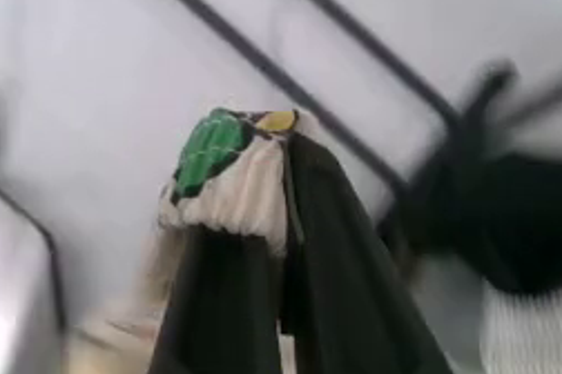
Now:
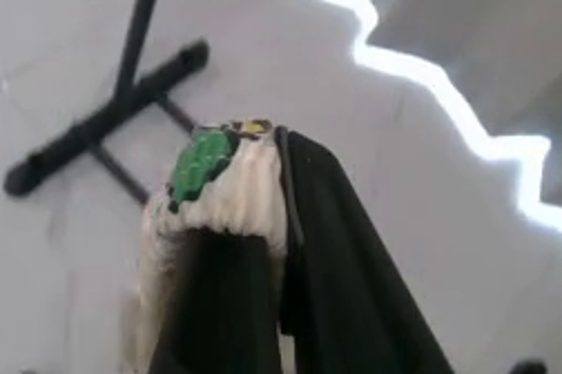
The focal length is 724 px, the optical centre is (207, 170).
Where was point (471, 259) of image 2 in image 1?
out of view
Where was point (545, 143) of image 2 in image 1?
out of view
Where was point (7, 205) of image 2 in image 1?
out of view
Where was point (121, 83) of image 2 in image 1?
out of view
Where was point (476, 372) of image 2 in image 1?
[443, 78]
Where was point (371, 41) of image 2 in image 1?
out of view
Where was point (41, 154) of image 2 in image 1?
out of view
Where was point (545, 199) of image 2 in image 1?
out of view
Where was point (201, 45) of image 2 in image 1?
out of view
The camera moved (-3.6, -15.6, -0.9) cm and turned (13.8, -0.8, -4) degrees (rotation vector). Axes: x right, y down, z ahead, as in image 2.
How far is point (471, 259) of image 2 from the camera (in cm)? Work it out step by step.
Match in image 1: out of view, so can't triangulate
Depth ≈ 114.5 cm
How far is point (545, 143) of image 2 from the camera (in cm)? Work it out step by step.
Match in image 1: out of view, so can't triangulate
Depth ≈ 118.7 cm
